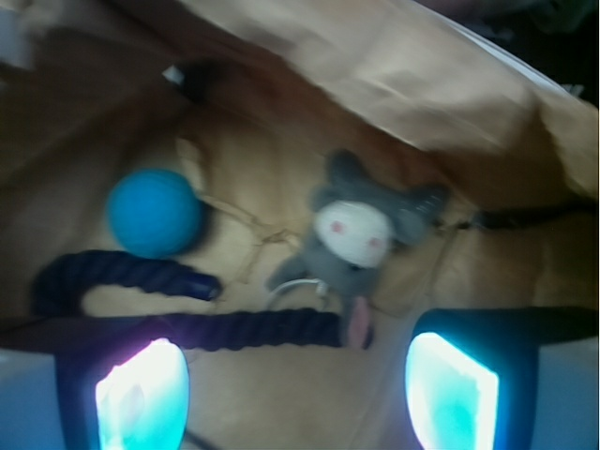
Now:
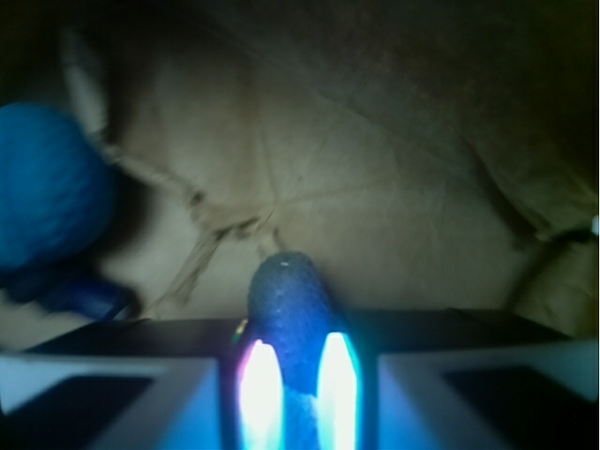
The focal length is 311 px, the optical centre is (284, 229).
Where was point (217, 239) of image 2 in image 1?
[263, 243]
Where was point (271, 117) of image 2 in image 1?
[289, 169]
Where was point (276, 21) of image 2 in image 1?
[289, 114]
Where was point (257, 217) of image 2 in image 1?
[285, 229]
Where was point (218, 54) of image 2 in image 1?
[256, 134]
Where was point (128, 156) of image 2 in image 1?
[214, 199]
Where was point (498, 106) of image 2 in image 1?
[416, 158]
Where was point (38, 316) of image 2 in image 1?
[160, 297]
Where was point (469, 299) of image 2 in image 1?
[410, 266]
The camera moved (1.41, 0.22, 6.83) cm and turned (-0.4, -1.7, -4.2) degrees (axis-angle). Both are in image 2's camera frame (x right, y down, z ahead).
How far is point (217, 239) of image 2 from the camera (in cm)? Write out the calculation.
Same point in image 1: (263, 243)
Lens distortion: small
With the camera's turn undone = (263, 243) rotated by (0.4, 1.7, 4.2) degrees = (271, 240)
Parallax in x = 271 - 217 = 54 px
Pixels from centre = 271 - 284 = -13 px
Depth = (focal length × move right - pixels from centre × move ahead) / parallax = (311 × 1.41 - (-13) × 6.83) / 54 = (438.51 - (-88.79)) / 54 = 527.3 / 54 = 9.8 cm
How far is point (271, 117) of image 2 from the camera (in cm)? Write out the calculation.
Same point in image 1: (289, 169)
Lens distortion: small
With the camera's turn undone = (289, 169) rotated by (0.4, 1.7, 4.2) degrees = (303, 168)
Parallax in y = 168 - 117 = 51 px
Pixels from centre = 168 - 229 = -61 px
Depth = (focal length × move down - pixels from centre × move ahead) / parallax = (311 × 0.22 - (-61) × 6.83) / 51 = (68.42 - (-416.63)) / 51 = 485.05 / 51 = 9.5 cm
